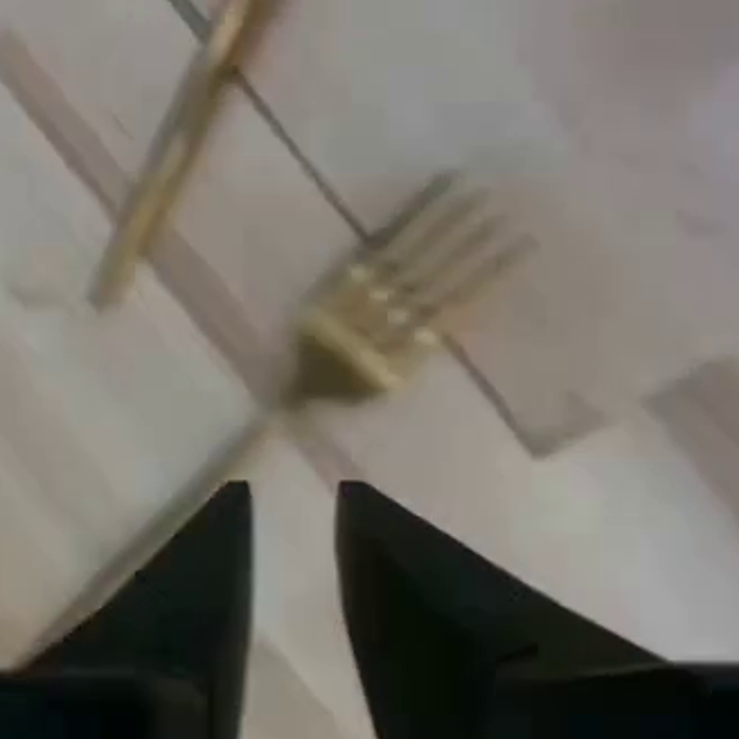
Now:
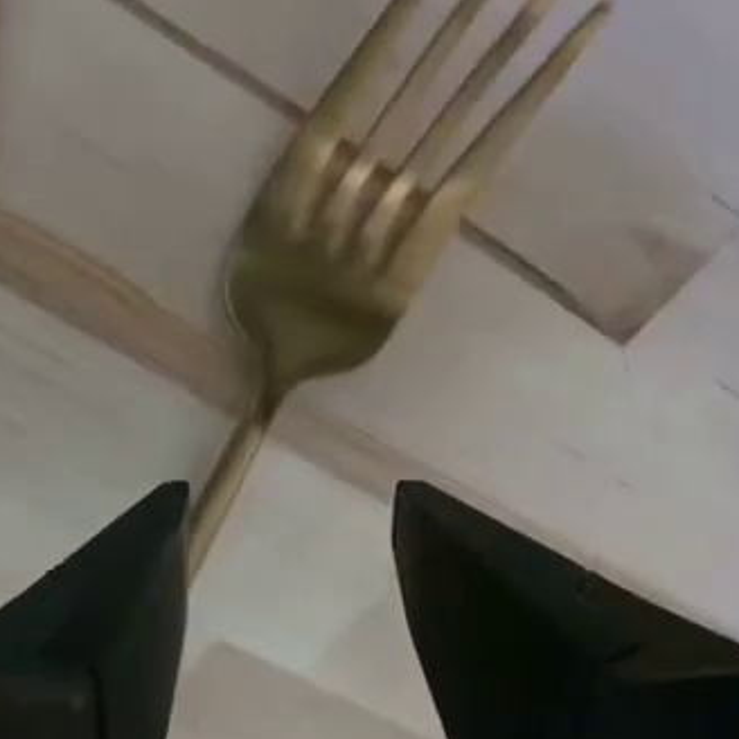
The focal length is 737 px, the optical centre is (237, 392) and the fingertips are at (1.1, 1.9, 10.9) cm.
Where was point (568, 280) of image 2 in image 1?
[513, 404]
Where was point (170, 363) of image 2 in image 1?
[240, 361]
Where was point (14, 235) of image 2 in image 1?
[179, 253]
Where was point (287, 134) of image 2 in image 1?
[353, 245]
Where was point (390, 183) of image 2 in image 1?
[408, 295]
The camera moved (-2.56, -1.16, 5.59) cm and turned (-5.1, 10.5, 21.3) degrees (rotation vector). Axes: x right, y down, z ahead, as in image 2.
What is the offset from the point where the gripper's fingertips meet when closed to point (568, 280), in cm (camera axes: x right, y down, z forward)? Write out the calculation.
In image 1: (513, 404)
Lens distortion: small
Without the rotation = (513, 404) rotated by (5.1, -10.5, -21.3) degrees = (346, 268)
Disparity in x = 346 - 568 = -222 px
Pixels from centre = 346 - 237 = 109 px
Depth = (focal length * move right - pixels from centre * move ahead) / disparity = (737 * (-2.56) - 109 * 5.59) / (-222) = (-1886.72 - 609.31) / (-222) = -2496.03 / (-222) = 11.2 cm
Right of the camera = (x - centre x) * depth / focal length = (568 - 237) * 11.2 / 737 = 5.0 cm
Down from the camera = (y - centre y) * depth / focal length = (280 - 392) * 11.2 / 737 = -1.7 cm
Offset = (right, down, depth) - fingertips = (5.0, -1.7, 11.2) - (1.1, 1.9, 10.9) = (3.9, -3.6, 0.3) cm
Between the fingers? no
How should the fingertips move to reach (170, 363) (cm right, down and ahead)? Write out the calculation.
In image 1: (240, 361)
Lens distortion: small
Without the rotation = (240, 361) rotated by (5.1, -10.5, -21.3) degrees = (82, 321)
Disparity in x = 82 - 170 = -88 px
Pixels from centre = 82 - 237 = -155 px
Depth = (focal length * move right - pixels from centre * move ahead) / disparity = (737 * (-2.56) - (-155) * 5.59) / (-88) = (-1886.72 - (-866.45)) / (-88) = -1020.27 / (-88) = 11.6 cm
Right of the camera = (x - centre x) * depth / focal length = (170 - 237) * 11.6 / 737 = -1.1 cm
Down from the camera = (y - centre y) * depth / focal length = (363 - 392) * 11.6 / 737 = -0.5 cm
Offset = (right, down, depth) - fingertips = (-1.1, -0.5, 11.6) - (1.1, 1.9, 10.9) = (-2.2, -2.4, 0.7) cm
Between the fingers? no
